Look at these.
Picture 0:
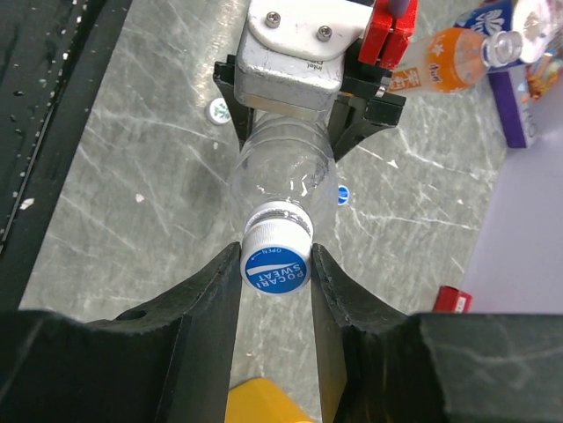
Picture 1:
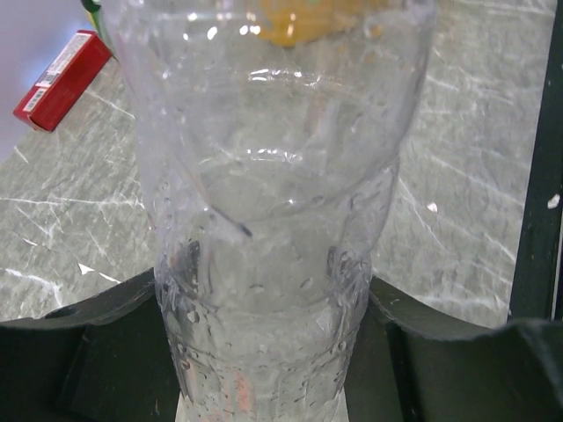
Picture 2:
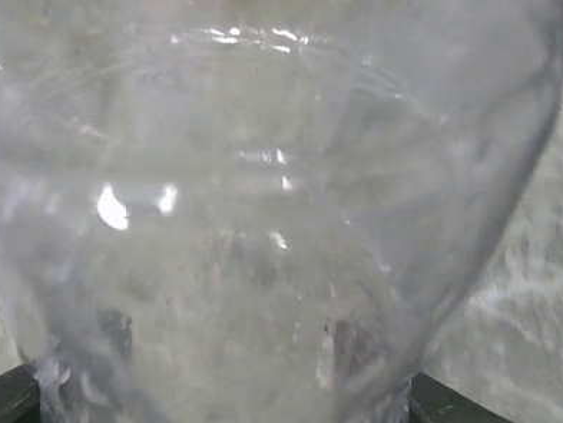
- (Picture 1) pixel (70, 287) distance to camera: 392 millimetres
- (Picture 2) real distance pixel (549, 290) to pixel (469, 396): 62 millimetres
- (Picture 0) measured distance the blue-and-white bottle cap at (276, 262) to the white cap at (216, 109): 313 millimetres
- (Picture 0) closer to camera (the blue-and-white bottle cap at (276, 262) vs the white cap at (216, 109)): the blue-and-white bottle cap
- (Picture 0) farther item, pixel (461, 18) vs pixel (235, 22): pixel (461, 18)
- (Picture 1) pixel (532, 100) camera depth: 345 millimetres
